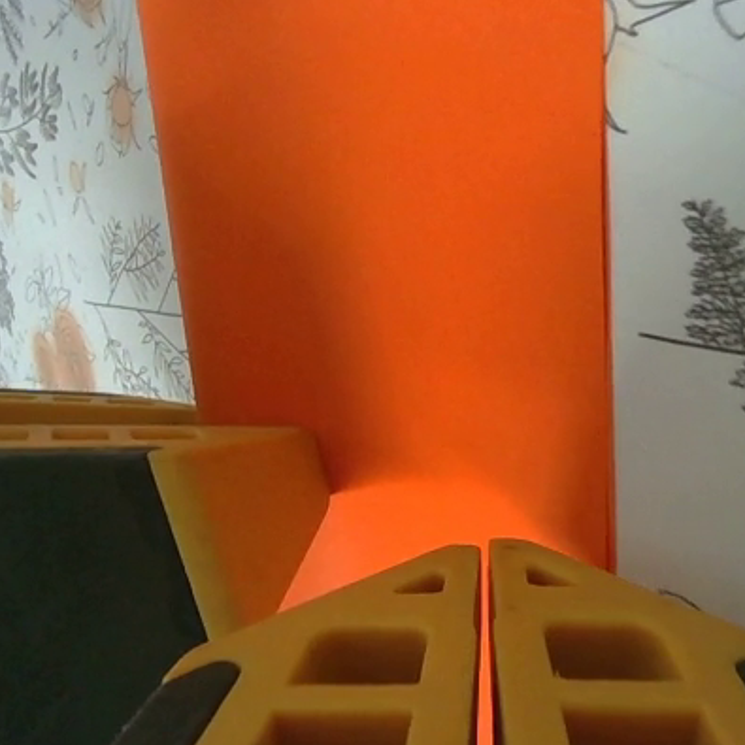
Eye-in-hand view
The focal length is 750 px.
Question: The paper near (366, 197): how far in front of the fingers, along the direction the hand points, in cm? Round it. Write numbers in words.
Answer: four centimetres

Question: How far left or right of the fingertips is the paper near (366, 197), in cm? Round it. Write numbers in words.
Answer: two centimetres left

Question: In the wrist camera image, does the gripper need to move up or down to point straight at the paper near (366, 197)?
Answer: up

